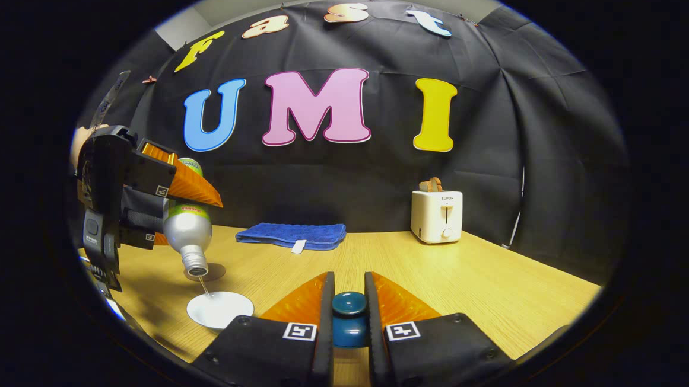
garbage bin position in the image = can't see any garbage bin
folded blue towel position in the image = <290, 234>
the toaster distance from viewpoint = 48 cm
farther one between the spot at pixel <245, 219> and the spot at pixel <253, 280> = the spot at pixel <245, 219>
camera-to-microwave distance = no microwave visible
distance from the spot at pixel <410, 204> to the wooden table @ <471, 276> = 43 cm
